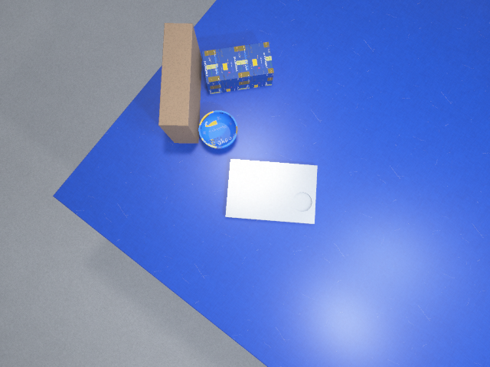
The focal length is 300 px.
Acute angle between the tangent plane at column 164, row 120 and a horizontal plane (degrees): 0°
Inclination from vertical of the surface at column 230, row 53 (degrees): 90°
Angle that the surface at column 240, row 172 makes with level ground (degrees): 0°
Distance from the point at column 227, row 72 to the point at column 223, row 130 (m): 0.12 m
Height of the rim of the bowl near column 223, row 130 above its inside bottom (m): 0.03 m
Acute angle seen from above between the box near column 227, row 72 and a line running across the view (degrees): 9°
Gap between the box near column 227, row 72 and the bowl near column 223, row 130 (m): 0.05 m
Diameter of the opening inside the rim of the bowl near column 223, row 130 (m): 0.07 m
